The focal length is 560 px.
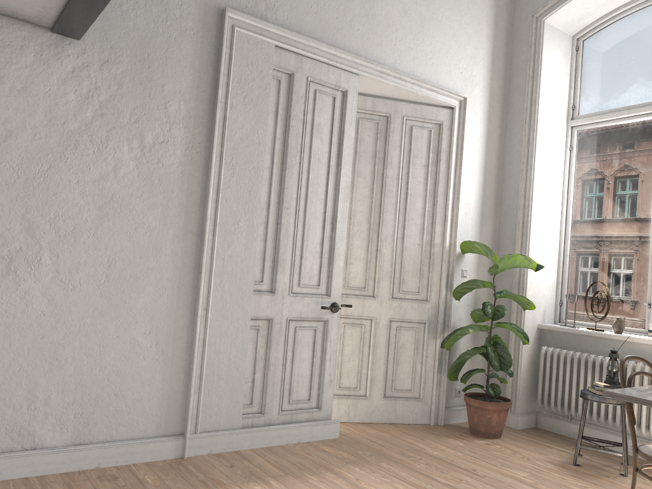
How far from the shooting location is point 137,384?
3.44m

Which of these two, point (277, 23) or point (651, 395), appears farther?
point (277, 23)

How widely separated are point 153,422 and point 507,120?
13.6ft

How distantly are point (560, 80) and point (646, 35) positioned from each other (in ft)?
2.51

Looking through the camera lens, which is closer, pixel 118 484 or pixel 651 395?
pixel 651 395

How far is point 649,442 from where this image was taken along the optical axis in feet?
14.4

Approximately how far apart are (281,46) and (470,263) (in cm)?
257

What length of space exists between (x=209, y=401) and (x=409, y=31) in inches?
131

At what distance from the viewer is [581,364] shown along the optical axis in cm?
471

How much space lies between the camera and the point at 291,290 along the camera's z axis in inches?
162

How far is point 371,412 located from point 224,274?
1934mm

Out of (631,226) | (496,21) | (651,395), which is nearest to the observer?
(651,395)

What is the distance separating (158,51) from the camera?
349 centimetres

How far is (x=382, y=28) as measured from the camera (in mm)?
4552

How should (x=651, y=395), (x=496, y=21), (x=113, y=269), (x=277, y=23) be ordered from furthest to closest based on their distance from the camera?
(x=496, y=21) > (x=277, y=23) > (x=113, y=269) > (x=651, y=395)

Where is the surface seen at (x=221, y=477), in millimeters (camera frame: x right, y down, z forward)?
(-608, 1334, 3298)

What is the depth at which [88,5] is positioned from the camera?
2760 mm

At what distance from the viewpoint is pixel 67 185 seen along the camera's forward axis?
3202 mm

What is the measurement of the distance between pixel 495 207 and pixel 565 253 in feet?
2.55

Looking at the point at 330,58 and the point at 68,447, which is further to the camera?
the point at 330,58

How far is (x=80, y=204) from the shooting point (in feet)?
10.6

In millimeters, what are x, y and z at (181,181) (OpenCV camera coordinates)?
(-920, -429, 3588)

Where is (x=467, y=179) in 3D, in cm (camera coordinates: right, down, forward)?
(130, -64, 517)
